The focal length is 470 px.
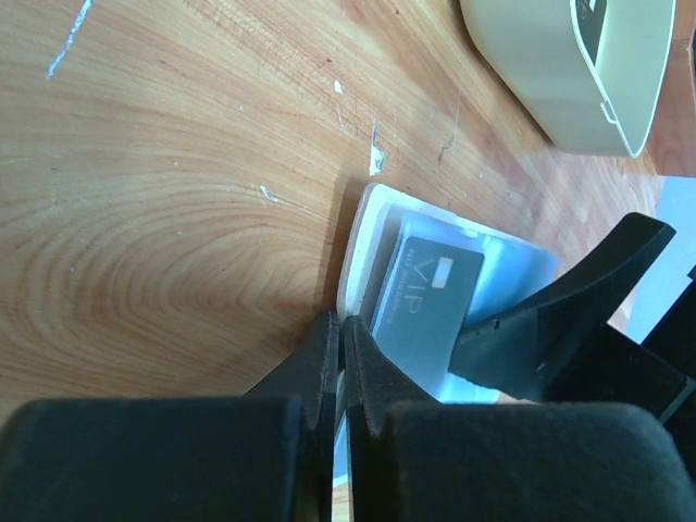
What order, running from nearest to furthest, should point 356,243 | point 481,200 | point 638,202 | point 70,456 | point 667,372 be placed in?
point 70,456 < point 356,243 < point 667,372 < point 481,200 < point 638,202

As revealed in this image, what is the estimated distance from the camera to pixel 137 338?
0.344 ft

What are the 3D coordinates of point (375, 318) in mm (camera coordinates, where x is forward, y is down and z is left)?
(153, 19, -9)

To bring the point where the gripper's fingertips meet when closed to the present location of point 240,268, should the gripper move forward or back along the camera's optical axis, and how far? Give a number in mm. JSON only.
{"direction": "back", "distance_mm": 26}

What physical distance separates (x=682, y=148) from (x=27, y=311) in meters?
0.59

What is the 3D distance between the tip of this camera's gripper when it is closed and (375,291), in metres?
0.01

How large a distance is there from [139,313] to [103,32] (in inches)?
2.26

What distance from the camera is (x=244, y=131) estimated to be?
0.382ft

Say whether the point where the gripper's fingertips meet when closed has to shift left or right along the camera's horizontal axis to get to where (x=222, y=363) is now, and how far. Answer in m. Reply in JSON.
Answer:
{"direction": "left", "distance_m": 0.032}

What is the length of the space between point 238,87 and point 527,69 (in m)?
0.13

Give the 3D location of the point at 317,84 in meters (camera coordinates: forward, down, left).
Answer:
(0.132, -0.049, 0.009)

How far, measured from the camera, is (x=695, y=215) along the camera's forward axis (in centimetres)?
69.3

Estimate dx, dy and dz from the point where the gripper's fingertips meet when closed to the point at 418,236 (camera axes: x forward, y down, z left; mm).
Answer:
(6, -28, -24)

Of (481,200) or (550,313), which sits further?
(481,200)

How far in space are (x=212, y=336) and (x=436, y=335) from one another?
0.09 meters

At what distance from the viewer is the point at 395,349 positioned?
163 mm

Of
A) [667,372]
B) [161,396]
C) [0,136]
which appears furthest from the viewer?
[667,372]

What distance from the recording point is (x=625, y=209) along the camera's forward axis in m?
0.49

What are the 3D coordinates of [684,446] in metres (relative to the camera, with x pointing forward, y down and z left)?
(0.184, 0.074, -0.134)

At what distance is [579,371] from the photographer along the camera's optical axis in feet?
0.71

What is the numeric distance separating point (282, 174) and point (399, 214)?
46mm

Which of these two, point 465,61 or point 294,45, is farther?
point 465,61

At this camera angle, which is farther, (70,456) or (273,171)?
(273,171)

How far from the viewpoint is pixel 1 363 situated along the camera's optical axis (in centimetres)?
8.5

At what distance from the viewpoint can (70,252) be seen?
0.09 metres

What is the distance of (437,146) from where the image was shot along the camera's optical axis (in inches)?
7.32

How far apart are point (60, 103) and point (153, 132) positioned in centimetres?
1.8
